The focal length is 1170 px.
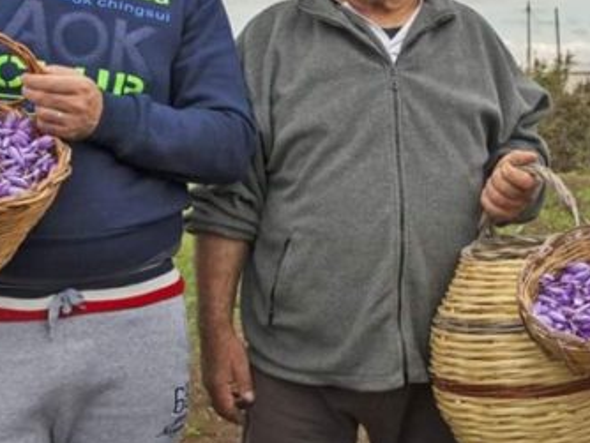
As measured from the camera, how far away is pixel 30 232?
215cm

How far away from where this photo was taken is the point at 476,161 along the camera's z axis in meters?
2.61

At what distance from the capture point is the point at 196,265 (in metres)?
2.68

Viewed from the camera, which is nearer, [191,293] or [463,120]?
[463,120]

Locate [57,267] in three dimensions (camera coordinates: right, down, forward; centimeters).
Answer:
(-43, 8, 218)

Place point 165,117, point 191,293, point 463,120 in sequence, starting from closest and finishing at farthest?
point 165,117
point 463,120
point 191,293

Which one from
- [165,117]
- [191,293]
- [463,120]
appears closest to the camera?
[165,117]

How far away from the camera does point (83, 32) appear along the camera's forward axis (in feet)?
7.30

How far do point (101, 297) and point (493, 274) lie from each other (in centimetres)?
76

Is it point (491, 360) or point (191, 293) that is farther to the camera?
point (191, 293)

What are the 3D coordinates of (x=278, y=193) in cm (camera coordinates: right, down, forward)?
(-4, -6, 260)

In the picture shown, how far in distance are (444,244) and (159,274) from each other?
2.07ft

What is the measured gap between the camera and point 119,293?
7.44 feet

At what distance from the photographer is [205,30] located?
7.81 feet

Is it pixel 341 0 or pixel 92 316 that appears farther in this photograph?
pixel 341 0

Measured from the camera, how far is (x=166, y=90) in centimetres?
233

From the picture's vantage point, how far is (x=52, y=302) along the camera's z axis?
2.20 metres

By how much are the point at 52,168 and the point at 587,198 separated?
1128cm

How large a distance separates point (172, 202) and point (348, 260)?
17.2 inches

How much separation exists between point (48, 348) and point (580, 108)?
51.2 feet

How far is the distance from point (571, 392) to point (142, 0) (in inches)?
43.8

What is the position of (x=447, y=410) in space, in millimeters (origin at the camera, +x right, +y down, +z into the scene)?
(309, 381, 2373)

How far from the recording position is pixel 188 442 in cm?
482
